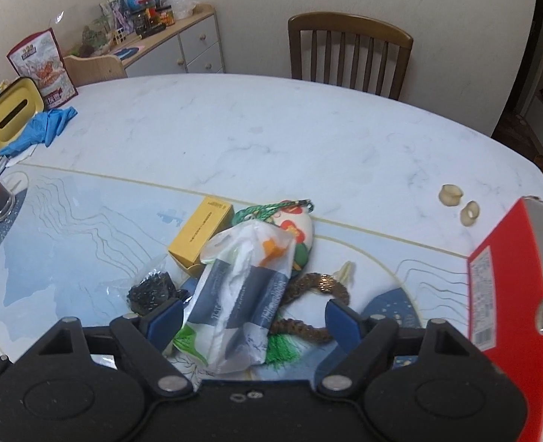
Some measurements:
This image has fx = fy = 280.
1. is the surface at x=68, y=36 behind the surface at x=246, y=67 depth-wise
nope
2. What's farther from the viewpoint: the surface at x=129, y=65 or the surface at x=136, y=279? Reply in plain English.
My answer is the surface at x=129, y=65.
3. What's the spatial distance between the surface at x=125, y=122 and the surface at x=68, y=36? Reply in plain English.
That's roughly 56.9 cm.
4. Could you figure out which of the surface at x=192, y=193 and the surface at x=125, y=122 is farther away? Reply in plain English.
The surface at x=125, y=122, it's more distant.
5. The surface at x=364, y=305: more than 52 cm from the lens or not?
nope
